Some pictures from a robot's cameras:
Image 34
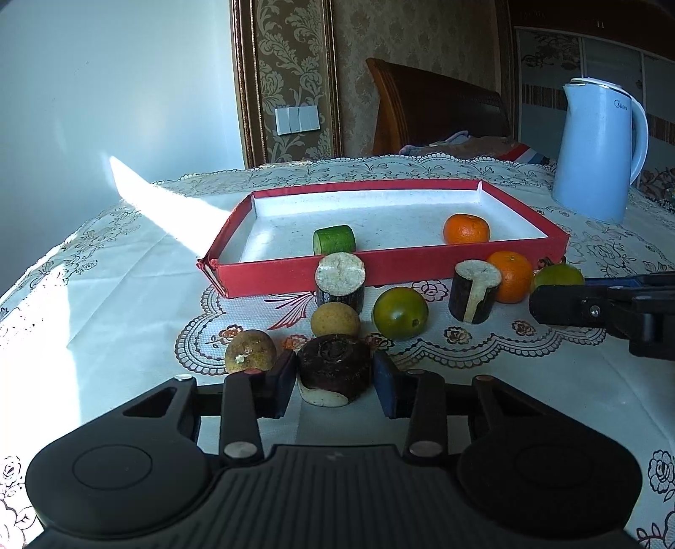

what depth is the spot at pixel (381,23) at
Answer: 1.065 metres.
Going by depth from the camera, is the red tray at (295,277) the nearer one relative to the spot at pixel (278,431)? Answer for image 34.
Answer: No.
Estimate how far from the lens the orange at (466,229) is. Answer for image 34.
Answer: 0.260 metres.
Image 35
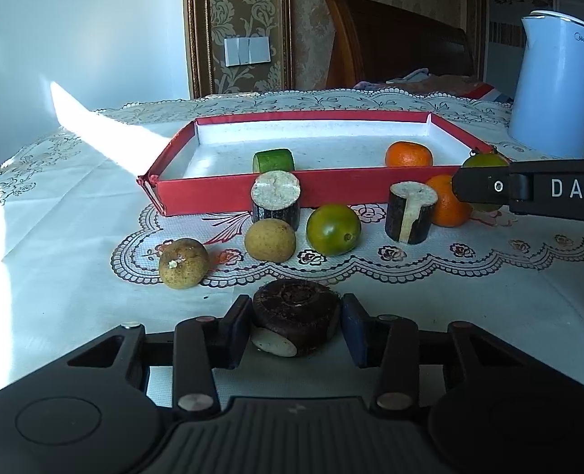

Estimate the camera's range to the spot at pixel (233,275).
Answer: 0.199 metres.
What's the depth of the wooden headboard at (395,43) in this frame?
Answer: 1.389 metres.
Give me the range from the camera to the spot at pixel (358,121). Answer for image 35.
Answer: 0.406 metres.
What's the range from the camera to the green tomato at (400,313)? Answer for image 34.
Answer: 0.181 metres.
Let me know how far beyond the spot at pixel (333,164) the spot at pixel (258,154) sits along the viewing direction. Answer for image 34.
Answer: 0.242 metres.
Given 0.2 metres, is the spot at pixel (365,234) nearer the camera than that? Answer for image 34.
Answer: No.
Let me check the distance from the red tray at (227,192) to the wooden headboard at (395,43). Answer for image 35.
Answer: 1.557 metres.
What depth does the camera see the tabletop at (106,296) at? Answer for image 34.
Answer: 0.251 metres.
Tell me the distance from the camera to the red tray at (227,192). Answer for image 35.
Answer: 0.241 metres.
